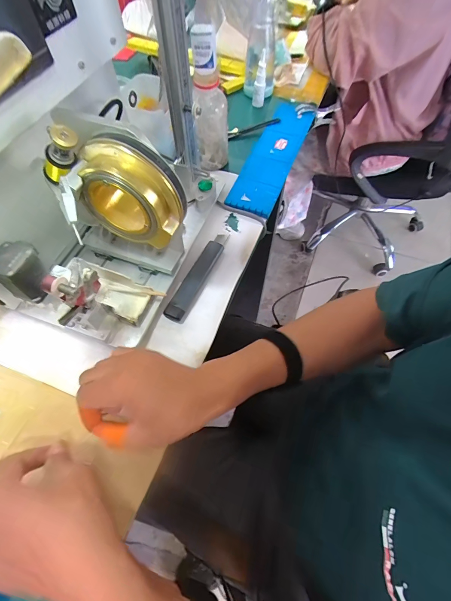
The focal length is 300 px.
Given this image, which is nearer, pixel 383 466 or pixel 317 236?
pixel 383 466

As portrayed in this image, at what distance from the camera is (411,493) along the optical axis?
0.213 meters

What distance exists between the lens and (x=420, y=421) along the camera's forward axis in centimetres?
23.6

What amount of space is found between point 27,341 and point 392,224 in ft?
4.800

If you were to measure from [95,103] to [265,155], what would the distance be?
0.301 metres

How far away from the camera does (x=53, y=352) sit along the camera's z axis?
1.284ft

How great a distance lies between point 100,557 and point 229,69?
843 mm

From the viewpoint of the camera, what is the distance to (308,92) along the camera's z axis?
2.267ft

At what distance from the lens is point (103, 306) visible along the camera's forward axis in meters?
0.368

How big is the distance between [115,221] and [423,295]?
1.123 ft

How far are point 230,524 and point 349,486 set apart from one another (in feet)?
0.812

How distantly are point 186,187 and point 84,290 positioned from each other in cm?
29.6

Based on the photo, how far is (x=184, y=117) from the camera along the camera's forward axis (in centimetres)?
43.6

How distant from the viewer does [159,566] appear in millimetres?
884

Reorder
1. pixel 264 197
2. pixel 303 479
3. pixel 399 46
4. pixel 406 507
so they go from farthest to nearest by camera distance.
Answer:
pixel 399 46 > pixel 264 197 > pixel 303 479 > pixel 406 507

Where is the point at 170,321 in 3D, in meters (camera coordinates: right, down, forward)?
(-0.075, 0.029, 0.415)

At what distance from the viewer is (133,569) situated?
217 mm

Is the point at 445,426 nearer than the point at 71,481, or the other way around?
the point at 445,426

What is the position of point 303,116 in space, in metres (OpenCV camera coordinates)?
(0.164, -0.391, 0.638)

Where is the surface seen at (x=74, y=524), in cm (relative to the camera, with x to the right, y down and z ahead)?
(-11.0, 16.3, 21.9)

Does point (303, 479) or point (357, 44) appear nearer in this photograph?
point (303, 479)

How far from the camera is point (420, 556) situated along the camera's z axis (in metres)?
0.192

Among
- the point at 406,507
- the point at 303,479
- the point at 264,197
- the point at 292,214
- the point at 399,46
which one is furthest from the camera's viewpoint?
the point at 292,214
